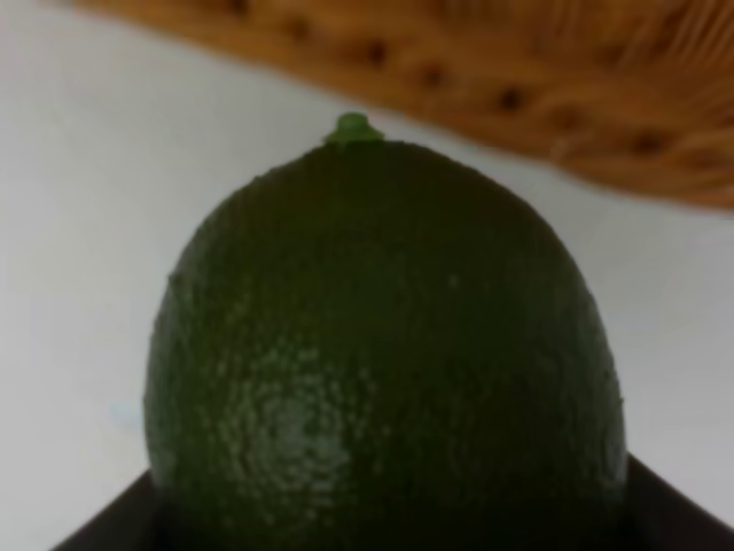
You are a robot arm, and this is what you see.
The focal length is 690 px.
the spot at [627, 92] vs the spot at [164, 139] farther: The spot at [164, 139].
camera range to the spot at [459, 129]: 180 millimetres.
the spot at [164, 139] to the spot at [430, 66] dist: 96 millimetres.
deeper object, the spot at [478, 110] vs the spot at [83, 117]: The spot at [83, 117].
